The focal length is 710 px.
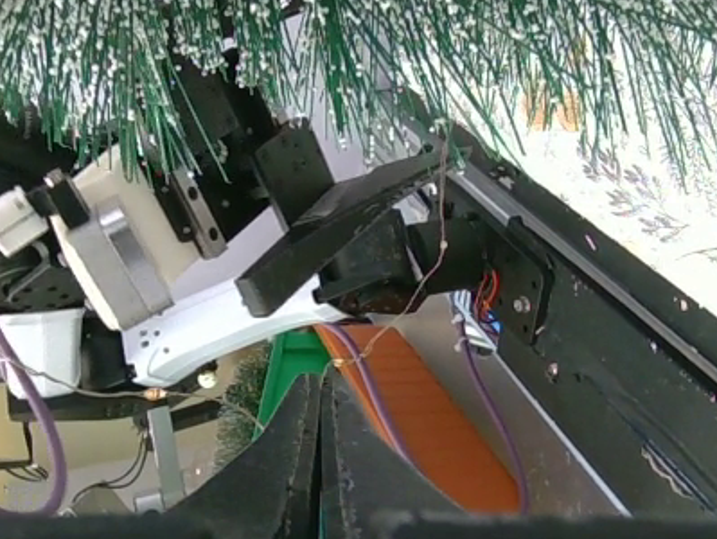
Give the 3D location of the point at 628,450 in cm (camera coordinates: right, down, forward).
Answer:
(17.7, 11.9, 46.6)

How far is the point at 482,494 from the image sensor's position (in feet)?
1.910

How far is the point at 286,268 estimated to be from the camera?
313 mm

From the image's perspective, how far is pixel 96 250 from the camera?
0.252 metres

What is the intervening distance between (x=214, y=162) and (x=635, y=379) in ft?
0.980

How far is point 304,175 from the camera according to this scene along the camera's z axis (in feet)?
1.168

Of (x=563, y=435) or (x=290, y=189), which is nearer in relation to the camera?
(x=290, y=189)

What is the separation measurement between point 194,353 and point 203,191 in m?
0.275

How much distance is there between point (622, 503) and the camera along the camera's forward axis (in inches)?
18.82

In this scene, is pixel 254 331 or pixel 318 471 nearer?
pixel 318 471

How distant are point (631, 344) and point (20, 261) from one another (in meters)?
0.371

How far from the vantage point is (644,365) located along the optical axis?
1.458 ft

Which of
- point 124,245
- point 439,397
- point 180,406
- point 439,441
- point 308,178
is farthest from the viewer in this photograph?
point 180,406

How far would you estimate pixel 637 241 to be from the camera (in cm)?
43.7

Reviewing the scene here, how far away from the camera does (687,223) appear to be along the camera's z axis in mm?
397

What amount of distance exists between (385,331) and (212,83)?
0.517 metres

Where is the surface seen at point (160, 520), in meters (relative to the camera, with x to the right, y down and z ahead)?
(-0.009, 0.012, 0.033)

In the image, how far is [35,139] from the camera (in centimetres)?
31.6

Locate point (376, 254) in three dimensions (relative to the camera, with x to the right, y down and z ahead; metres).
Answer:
(0.013, -0.011, 0.538)

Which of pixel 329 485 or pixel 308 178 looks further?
pixel 308 178

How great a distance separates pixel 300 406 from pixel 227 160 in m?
0.239

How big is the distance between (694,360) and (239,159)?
0.914ft

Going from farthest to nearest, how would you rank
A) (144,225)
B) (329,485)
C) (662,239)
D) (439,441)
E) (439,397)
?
(439,397) > (439,441) > (662,239) > (144,225) > (329,485)
